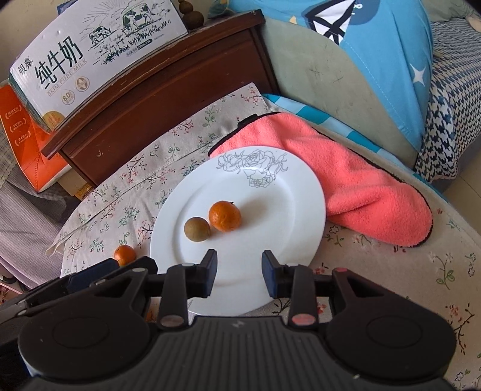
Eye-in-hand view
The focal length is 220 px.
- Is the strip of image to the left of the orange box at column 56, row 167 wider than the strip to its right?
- No.
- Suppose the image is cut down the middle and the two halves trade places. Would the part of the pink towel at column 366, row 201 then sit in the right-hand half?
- No.
